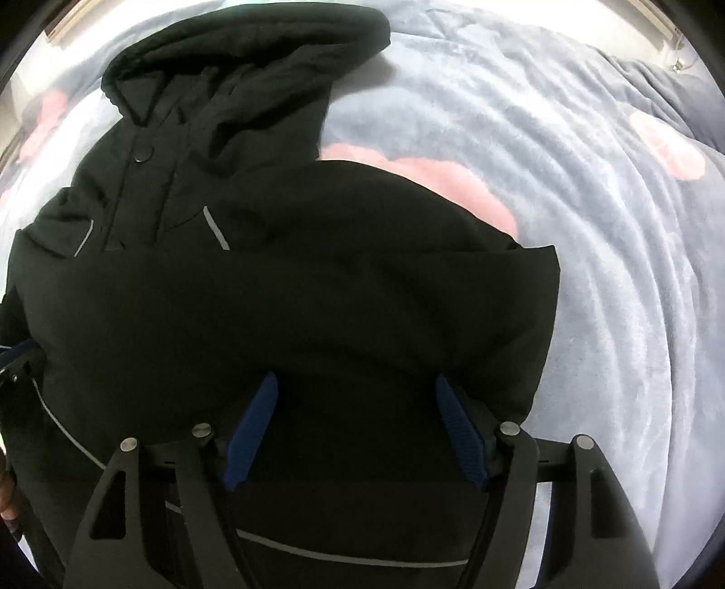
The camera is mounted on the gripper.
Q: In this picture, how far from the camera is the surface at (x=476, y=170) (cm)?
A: I'd say 15.8 centimetres.
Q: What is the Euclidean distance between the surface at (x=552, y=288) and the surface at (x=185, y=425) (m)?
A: 0.204 metres
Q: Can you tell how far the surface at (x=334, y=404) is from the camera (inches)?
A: 4.7 inches or so.
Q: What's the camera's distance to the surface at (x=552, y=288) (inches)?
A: 4.7 inches.
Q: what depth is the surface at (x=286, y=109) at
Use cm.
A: 14.9 centimetres, roughly.
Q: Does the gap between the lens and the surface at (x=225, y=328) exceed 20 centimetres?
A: No
